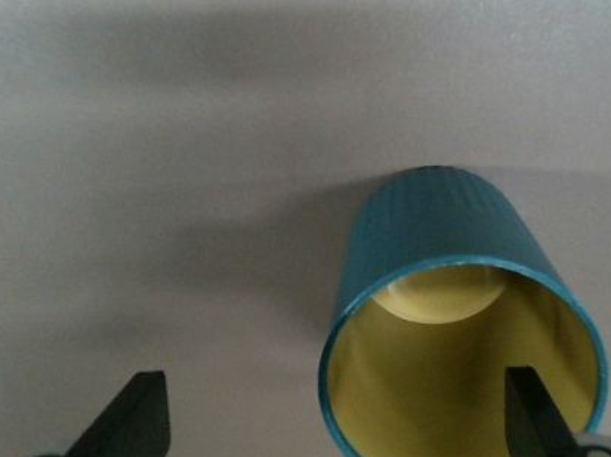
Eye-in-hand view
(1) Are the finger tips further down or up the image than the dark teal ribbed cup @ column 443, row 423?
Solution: Up.
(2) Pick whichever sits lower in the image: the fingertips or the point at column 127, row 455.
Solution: The point at column 127, row 455.
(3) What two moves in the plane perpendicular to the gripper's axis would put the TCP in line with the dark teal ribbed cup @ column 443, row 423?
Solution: Right 3 cm and down 3 cm.
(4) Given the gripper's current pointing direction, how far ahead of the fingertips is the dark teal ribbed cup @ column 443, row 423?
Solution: 3 cm.
